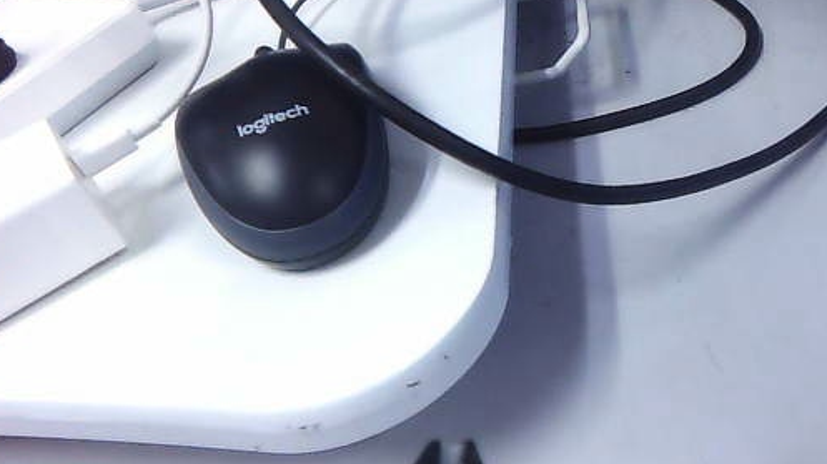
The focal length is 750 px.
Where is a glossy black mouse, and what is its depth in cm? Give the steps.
Position in the image: (283, 155)
Endpoints: (215, 228), (349, 94)
Span in the image = sqrt((349 - 215)**2 + (228 - 94)**2) = 190 px
True span ~ 5.3 cm
Distance from the camera = focal length * true span / span in the image = 750 * 5.3 / 190 = 20.9 cm
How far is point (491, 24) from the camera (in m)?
0.31
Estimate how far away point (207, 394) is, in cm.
18.6
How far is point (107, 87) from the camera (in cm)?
30.4
